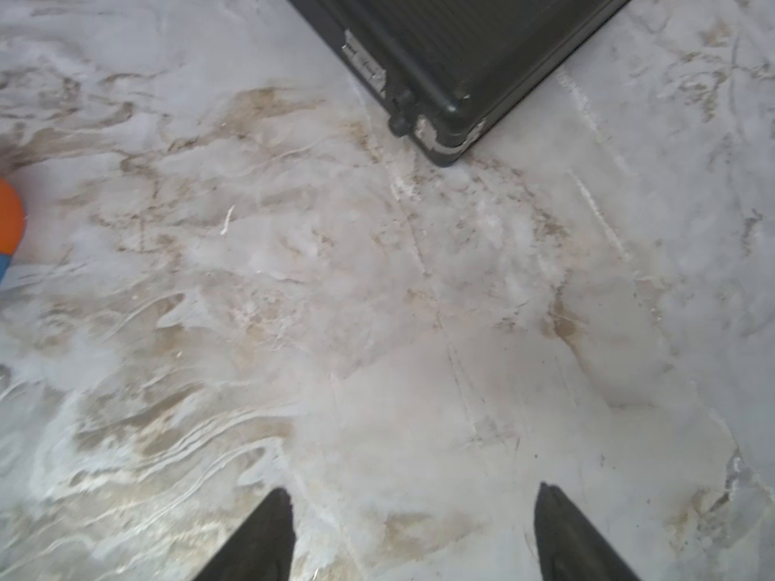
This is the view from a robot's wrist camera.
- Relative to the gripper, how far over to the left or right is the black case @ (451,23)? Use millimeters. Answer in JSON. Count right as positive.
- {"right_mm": 15}
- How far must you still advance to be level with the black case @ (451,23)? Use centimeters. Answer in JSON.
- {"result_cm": 17.0}
